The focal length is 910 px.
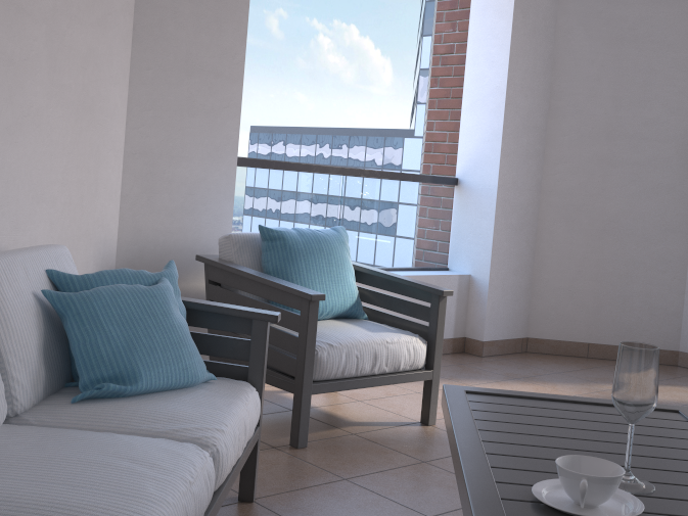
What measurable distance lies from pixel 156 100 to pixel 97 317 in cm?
174

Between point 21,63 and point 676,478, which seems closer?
point 676,478

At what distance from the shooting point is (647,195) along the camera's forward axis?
5835 millimetres

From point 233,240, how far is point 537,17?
9.21 feet

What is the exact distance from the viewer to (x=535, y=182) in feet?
19.1

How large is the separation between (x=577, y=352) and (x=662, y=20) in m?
2.21

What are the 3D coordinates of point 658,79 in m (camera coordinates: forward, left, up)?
(5.77, -2.03, 1.15)

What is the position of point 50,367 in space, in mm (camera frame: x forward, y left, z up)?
(2400, 766, -285)

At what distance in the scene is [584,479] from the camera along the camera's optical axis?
1616 mm

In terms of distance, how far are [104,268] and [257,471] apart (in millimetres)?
1305

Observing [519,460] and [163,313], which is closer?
[519,460]

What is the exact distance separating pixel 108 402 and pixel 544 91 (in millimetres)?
4177

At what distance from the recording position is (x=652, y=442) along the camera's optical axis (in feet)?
7.12

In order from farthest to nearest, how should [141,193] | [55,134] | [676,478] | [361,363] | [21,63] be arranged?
[141,193] → [361,363] → [55,134] → [21,63] → [676,478]

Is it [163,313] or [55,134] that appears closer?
[163,313]

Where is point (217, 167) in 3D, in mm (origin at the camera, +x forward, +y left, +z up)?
(4200, 587, 422)

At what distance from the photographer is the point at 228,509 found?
2.81m

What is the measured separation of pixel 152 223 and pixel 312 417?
1.10 metres

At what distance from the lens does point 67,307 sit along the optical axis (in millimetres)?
2430

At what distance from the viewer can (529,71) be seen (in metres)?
5.65

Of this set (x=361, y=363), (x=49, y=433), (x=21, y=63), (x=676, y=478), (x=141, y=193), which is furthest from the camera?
(x=141, y=193)

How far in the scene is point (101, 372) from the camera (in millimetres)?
2372

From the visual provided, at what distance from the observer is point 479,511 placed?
5.26 feet
